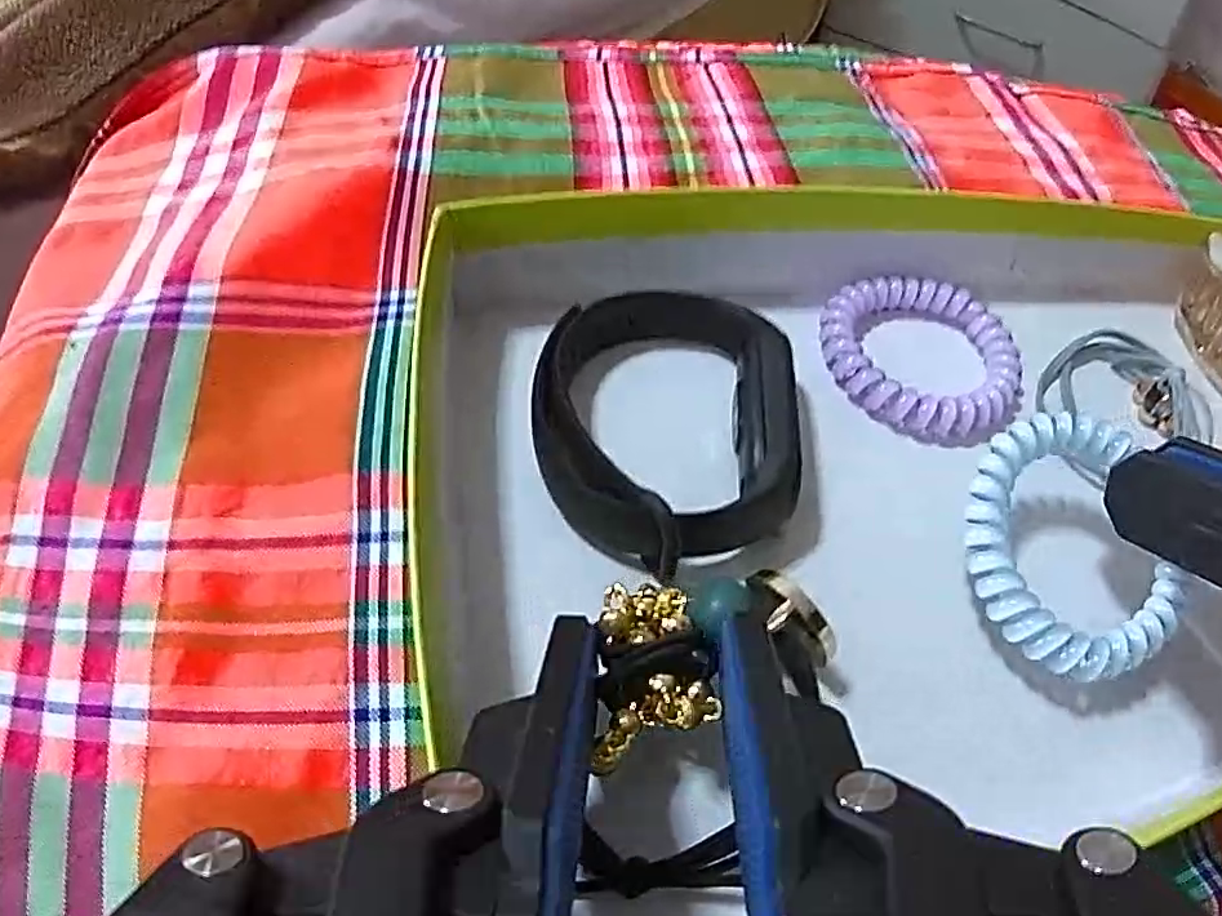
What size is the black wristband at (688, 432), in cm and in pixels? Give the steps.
Real span ≈ 5.1 cm
Edges: (534, 446), (798, 423)
Span in pixels = sqrt((798 - 534)^2 + (446 - 423)^2) = 265 px
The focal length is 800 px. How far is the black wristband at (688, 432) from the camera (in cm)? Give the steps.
Distance = focal length * real span / span in pixels = 800 * 5.1 / 265 = 15.4 cm
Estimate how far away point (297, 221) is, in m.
0.19
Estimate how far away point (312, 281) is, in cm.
18.4
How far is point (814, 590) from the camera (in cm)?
15.2
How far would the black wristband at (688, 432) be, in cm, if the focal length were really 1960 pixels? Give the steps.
Distance = focal length * real span / span in pixels = 1960 * 5.1 / 265 = 37.7 cm
